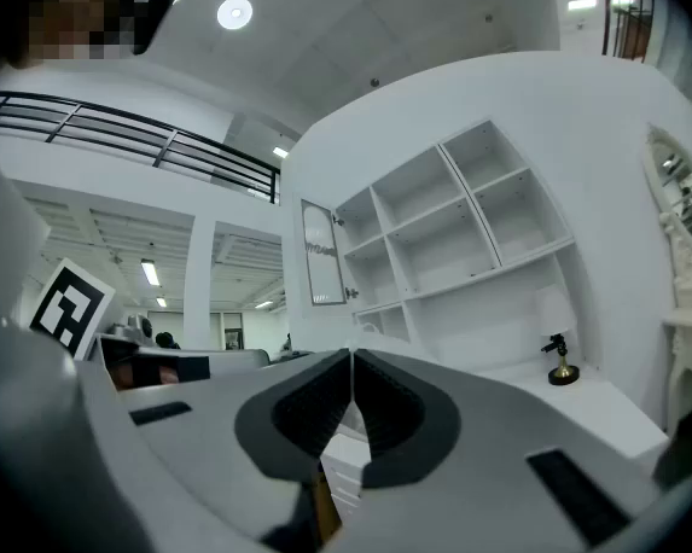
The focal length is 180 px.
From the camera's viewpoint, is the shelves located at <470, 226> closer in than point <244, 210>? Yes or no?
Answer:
yes
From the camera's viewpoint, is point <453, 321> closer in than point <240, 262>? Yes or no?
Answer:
yes
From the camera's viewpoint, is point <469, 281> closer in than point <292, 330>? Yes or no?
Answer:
yes
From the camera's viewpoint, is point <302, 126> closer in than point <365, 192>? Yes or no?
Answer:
no
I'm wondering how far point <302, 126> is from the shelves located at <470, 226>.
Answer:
roughly 4.15 m
